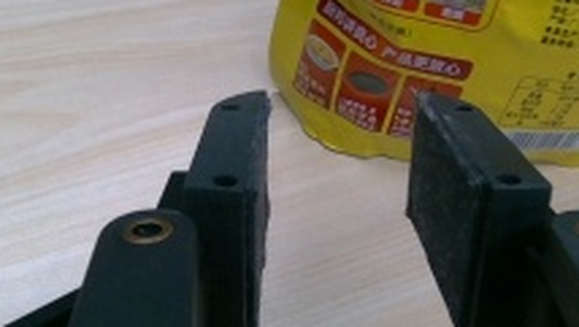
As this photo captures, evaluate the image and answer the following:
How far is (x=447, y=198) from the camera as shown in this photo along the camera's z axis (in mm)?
92

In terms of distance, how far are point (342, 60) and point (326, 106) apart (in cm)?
2.0

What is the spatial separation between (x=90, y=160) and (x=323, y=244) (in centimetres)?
7.9

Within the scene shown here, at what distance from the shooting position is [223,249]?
8.3cm

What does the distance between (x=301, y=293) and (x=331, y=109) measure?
60mm

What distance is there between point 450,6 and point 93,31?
141 millimetres

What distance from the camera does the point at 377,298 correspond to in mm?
168

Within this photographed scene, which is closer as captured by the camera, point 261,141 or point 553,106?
point 261,141

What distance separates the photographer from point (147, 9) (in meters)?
0.239

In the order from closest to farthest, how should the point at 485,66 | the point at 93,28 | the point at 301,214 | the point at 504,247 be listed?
the point at 504,247, the point at 485,66, the point at 301,214, the point at 93,28

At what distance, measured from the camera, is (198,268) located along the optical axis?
74 millimetres

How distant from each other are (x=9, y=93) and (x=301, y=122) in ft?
0.333

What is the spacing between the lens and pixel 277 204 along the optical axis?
18.5 centimetres

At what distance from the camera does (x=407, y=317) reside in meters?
0.166

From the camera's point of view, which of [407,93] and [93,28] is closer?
[407,93]

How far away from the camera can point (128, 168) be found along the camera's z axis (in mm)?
189

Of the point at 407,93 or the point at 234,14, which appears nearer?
the point at 407,93

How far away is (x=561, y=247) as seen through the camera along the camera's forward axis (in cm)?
7.2

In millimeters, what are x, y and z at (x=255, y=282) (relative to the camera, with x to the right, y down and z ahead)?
(-5, 17, 88)

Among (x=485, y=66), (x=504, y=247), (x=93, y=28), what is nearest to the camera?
(x=504, y=247)

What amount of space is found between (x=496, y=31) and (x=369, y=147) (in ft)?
0.191

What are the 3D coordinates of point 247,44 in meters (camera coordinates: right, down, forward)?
(-0.016, -0.047, 0.231)

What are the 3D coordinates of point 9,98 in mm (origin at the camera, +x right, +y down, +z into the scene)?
(-96, -22, 202)
